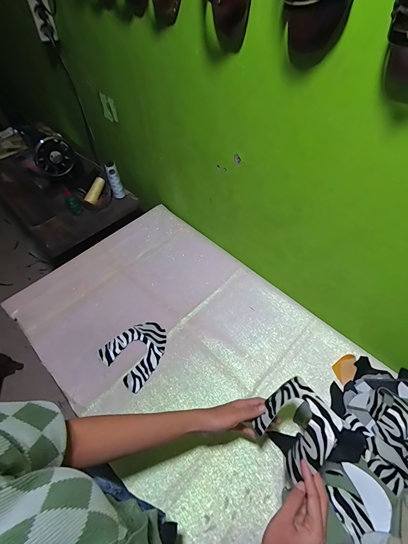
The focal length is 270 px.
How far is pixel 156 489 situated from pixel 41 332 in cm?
50.1

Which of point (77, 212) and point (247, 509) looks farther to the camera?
point (77, 212)

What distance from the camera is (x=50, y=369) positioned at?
2.275ft

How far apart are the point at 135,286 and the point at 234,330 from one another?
352mm

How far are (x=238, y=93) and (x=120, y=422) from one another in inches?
24.64

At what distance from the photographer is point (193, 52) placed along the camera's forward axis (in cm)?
55.8

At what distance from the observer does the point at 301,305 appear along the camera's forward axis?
0.78m

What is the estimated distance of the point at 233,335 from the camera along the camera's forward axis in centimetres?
73.2

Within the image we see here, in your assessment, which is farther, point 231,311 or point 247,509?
point 231,311

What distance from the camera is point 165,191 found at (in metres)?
0.99

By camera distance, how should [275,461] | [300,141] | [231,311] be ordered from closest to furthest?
[300,141], [275,461], [231,311]

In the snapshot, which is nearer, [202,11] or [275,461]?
[202,11]

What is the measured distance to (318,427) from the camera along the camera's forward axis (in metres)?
0.40

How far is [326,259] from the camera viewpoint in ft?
2.03

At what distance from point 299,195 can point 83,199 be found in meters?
0.82

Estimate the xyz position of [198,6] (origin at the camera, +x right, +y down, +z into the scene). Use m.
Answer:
(-0.011, -0.473, 0.484)

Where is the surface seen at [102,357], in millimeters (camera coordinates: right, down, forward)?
(-264, 222, 706)

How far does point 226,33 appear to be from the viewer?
1.508ft

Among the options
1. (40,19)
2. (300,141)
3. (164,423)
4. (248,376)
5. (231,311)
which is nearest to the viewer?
(164,423)

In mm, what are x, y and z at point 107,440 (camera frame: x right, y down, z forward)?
(-142, 249, 400)

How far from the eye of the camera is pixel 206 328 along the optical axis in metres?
0.75

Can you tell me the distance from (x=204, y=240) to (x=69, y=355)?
1.746 feet

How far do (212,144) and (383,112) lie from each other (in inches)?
15.36
